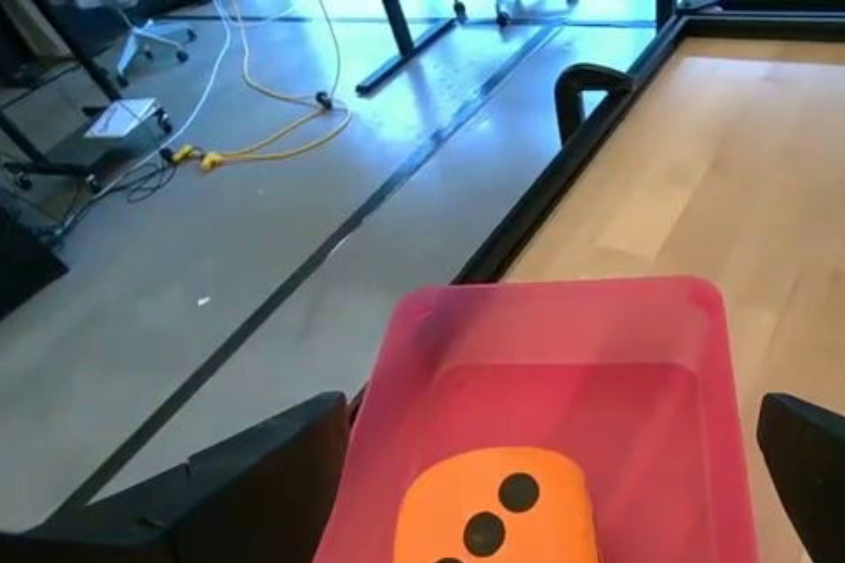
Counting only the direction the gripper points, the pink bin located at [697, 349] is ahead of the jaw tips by 22.5 centimetres.
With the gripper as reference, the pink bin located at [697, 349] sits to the right.
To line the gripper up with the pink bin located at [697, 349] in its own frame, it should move 11.5 centimetres right and 8.1 centimetres down.
